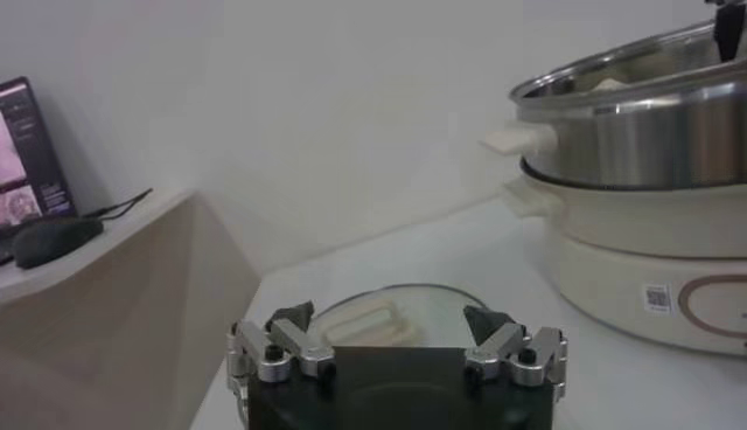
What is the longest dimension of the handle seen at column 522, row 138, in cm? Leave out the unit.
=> 6.1
